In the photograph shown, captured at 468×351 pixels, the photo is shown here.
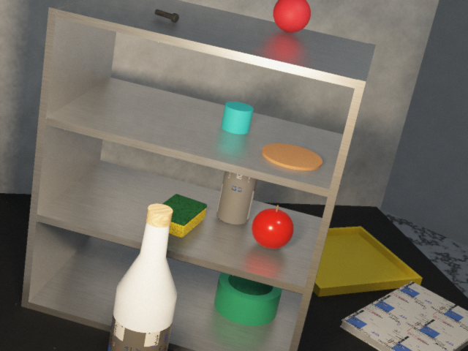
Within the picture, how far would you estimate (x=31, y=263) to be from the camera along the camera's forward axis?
119.3cm

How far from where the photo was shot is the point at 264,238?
3.830 ft

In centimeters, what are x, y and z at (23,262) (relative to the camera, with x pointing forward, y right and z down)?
(134.5, -36.1, 14.9)

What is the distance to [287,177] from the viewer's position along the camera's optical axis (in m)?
1.060

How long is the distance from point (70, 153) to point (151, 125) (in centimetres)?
16.5

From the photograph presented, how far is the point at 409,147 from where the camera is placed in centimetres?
348.8

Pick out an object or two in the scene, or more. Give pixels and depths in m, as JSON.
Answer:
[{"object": "tray", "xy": [359, 265], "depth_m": 1.559}]

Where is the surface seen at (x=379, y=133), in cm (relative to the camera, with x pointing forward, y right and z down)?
(177.6, 33.1, -9.5)

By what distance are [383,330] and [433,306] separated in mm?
157

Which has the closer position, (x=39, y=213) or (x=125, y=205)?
(x=39, y=213)

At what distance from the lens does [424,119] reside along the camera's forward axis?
11.221ft

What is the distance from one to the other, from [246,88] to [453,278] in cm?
181.2

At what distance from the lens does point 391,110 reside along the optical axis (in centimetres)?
175.9

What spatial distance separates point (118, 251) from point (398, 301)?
1.701ft

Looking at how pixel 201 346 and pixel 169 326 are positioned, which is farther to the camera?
pixel 201 346

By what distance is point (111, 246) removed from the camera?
4.681ft

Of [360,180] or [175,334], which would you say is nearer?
[175,334]

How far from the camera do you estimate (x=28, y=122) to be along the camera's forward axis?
5.000 ft
